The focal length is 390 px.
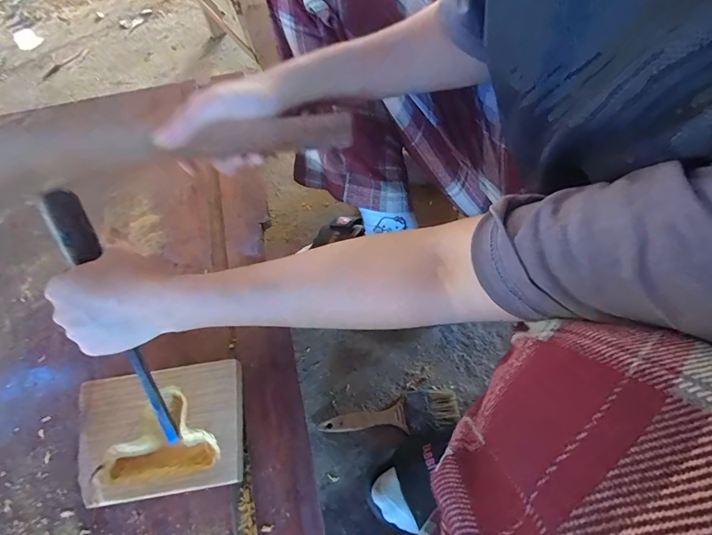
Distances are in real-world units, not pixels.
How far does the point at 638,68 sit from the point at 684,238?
7.7 cm

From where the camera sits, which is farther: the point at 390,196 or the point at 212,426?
the point at 390,196

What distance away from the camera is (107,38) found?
97.1cm

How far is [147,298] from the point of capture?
1.036 feet

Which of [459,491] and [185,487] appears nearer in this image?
[459,491]

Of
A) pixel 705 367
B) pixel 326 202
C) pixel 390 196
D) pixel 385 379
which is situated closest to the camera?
pixel 705 367

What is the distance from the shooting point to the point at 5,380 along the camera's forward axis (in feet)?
1.298

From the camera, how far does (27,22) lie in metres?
1.039

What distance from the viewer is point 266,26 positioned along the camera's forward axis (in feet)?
2.329

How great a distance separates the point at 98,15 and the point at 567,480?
1373 millimetres

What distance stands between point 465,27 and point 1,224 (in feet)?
1.872

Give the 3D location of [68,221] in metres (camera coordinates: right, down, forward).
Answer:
(-0.246, -0.040, 0.337)

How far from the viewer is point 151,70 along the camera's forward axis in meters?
0.909

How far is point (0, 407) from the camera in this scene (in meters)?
0.384

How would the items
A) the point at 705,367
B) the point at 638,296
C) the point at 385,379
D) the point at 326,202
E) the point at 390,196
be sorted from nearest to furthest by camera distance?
the point at 705,367 < the point at 638,296 < the point at 390,196 < the point at 385,379 < the point at 326,202

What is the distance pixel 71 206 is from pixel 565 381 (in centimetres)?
38.8

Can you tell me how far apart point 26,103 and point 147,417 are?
900mm

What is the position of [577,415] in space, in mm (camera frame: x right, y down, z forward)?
(69, 46, 122)

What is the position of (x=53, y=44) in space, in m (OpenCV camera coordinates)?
(-0.753, -0.553, 0.975)

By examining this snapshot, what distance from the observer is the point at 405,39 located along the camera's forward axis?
35.5cm

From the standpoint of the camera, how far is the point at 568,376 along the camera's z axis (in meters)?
0.140

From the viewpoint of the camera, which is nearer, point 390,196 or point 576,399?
point 576,399

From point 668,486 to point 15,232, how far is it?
0.628m
